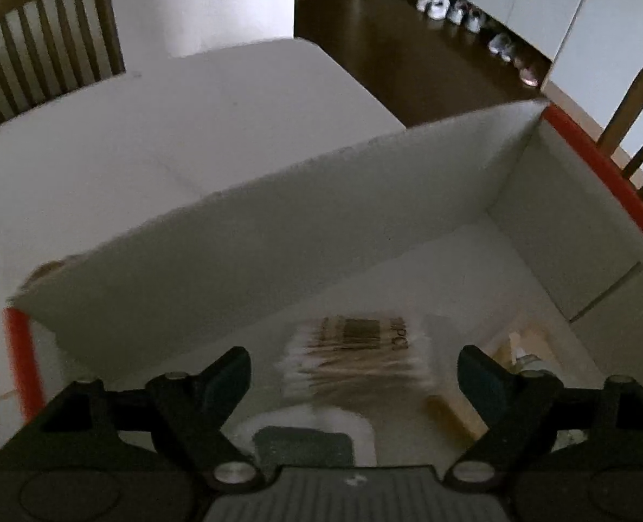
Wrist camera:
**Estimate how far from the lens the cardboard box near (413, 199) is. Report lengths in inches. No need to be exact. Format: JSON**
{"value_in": 8}

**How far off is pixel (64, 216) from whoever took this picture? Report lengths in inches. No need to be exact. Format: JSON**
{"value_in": 11}

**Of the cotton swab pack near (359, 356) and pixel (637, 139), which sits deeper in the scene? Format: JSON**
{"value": "pixel (637, 139)"}

